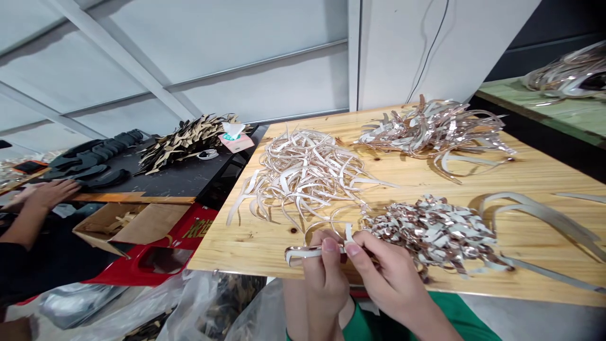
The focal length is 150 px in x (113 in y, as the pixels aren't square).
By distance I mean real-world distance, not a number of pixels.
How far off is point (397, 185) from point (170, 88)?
3.622 feet

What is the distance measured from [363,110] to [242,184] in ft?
2.280

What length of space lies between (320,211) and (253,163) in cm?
33.6

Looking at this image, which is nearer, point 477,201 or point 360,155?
point 477,201

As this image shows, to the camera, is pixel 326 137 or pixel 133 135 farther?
pixel 133 135

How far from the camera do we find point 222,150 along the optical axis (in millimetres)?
634

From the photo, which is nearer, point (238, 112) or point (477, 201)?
point (477, 201)

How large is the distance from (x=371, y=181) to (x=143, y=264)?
167.1cm

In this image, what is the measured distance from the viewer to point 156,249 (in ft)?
3.341

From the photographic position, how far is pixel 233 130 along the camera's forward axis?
0.568 meters

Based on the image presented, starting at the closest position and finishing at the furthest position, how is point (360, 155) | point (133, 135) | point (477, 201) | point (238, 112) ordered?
point (477, 201), point (360, 155), point (238, 112), point (133, 135)

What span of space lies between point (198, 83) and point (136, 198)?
71.1 cm

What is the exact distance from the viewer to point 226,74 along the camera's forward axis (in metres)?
0.678

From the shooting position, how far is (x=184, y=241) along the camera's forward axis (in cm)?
61.2

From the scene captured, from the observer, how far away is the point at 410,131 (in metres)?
0.447

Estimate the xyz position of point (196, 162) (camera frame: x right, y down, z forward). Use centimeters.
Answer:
(-43.9, -4.7, 60.6)

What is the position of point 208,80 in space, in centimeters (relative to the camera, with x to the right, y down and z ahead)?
(-45.1, -56.3, 69.9)

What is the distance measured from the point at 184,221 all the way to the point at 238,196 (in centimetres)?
41.4

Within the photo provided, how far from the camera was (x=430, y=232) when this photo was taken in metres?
0.189

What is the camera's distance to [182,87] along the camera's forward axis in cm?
72.2

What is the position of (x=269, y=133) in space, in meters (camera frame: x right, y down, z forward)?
(-0.162, -0.229, 0.690)

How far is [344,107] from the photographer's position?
0.728m

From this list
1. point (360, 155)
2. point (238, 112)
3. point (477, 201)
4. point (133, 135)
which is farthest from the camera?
point (133, 135)
